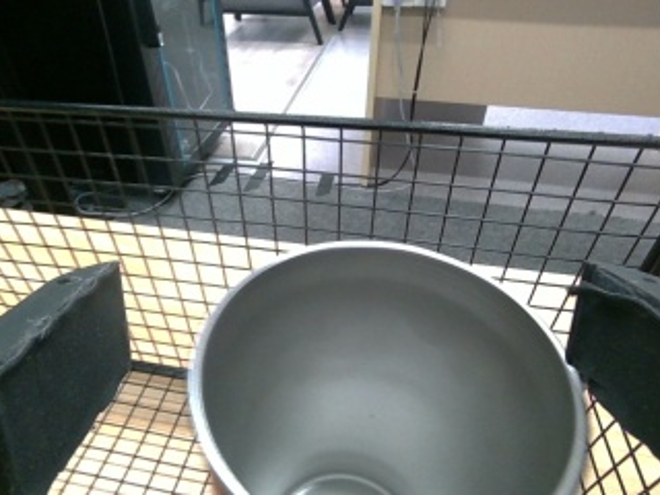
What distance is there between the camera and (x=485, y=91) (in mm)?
1360

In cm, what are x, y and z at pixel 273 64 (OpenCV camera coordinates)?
(-33.3, -106.1, 258.8)

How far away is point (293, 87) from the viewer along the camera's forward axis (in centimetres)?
230.7

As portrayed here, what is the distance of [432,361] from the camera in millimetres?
147

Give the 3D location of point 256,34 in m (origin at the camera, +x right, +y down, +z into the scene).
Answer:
(-0.507, -1.469, 3.053)

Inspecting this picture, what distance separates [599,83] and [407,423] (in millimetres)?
1471

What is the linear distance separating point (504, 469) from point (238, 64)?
2.78 metres

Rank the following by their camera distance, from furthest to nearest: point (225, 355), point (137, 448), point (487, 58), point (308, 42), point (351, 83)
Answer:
point (308, 42), point (351, 83), point (487, 58), point (137, 448), point (225, 355)

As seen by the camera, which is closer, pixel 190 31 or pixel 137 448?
pixel 137 448

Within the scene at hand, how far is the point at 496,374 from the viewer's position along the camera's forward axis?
0.425 feet

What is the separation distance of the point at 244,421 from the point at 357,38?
3.15 meters

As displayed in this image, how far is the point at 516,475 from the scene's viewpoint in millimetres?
112

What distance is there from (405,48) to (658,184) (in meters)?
1.11

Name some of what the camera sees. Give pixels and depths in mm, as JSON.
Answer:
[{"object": "metal cup", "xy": [386, 361], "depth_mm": 154}]

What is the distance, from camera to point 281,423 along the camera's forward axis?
14.5 centimetres

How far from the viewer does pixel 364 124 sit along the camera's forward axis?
0.14 m

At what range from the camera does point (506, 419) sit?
0.406 ft

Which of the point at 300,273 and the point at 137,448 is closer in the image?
the point at 300,273
